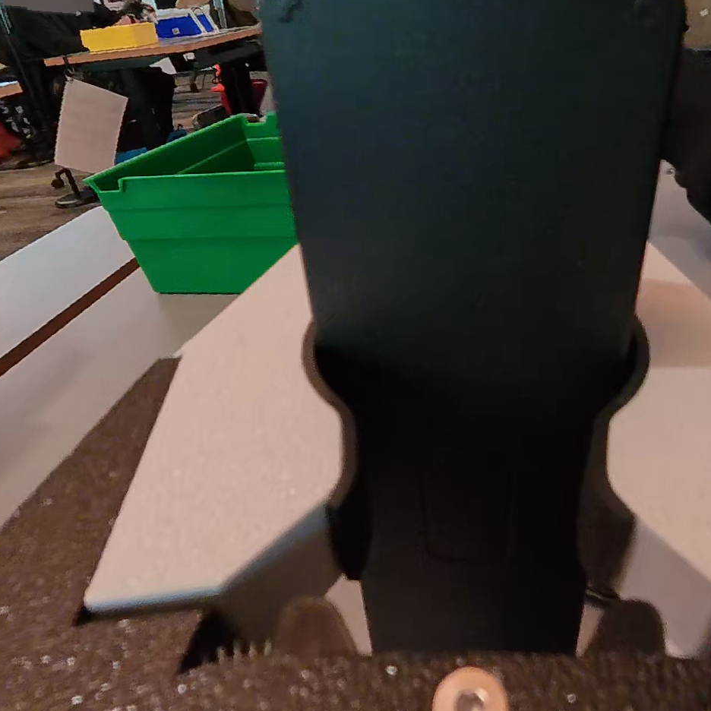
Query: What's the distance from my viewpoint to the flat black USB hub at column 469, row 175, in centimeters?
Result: 7.2 cm.
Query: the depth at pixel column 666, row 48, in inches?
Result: 2.3 in.
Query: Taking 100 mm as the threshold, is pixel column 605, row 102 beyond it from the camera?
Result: No.
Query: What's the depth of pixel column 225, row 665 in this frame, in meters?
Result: 0.061 m.
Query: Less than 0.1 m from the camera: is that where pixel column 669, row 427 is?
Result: Yes.
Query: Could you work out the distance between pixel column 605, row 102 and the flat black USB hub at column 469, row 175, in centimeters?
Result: 1.8 cm.
